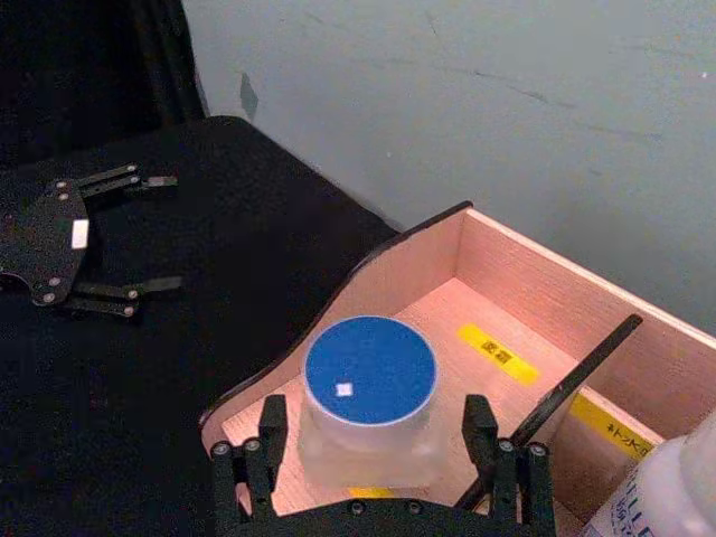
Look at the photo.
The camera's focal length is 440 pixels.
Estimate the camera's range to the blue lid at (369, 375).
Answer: 16.3 cm
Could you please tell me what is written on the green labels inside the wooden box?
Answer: The labels are yellow, not green.
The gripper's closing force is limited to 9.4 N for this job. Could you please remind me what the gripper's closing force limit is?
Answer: The closing force limit is 9.4 N.
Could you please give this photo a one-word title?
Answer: Robotics
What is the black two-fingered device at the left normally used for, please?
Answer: Gripping and picking up objects.
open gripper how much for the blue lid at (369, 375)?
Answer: 4.9 cm
